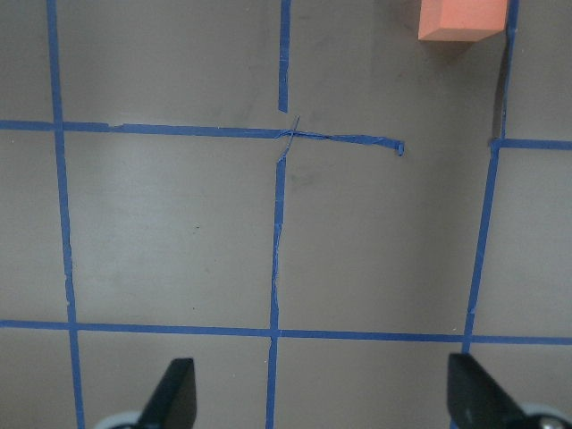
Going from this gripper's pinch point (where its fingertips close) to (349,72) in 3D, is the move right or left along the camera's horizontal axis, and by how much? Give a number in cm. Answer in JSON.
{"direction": "right", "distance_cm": 5.4}

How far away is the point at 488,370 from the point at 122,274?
1.529 ft

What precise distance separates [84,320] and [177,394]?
0.443 meters

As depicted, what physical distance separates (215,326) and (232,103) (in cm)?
26.5

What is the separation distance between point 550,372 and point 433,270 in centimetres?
21.1

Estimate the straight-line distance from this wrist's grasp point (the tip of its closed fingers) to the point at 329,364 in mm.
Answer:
382

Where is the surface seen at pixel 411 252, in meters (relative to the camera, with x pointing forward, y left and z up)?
(0.486, -0.146, -0.043)

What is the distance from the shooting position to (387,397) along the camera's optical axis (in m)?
0.529

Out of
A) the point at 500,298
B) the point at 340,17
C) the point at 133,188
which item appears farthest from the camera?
the point at 500,298

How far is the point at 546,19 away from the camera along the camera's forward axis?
0.430 m

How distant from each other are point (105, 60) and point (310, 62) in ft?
0.709

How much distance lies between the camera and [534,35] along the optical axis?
0.434 metres

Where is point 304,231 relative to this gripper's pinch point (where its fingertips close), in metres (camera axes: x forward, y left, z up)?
(0.320, -0.008, 0.039)

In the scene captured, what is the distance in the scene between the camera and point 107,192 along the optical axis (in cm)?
46.9

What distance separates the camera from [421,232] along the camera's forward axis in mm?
481

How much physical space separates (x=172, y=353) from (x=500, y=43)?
0.514m

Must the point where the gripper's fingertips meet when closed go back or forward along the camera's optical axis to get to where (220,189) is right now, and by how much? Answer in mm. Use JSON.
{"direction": "forward", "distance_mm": 308}

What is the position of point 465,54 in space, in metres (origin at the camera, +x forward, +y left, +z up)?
(0.438, -0.188, 0.171)

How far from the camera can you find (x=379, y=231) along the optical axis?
0.480 m

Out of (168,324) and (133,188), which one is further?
(168,324)

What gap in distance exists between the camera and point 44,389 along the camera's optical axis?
525 millimetres

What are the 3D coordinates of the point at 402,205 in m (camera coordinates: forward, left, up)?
(0.474, -0.132, 0.012)

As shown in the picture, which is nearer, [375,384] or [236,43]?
[236,43]

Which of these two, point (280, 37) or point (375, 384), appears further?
point (375, 384)

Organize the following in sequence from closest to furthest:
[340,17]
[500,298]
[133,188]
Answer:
[340,17] < [133,188] < [500,298]

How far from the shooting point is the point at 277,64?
0.439 m

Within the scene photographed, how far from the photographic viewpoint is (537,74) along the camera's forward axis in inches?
17.41
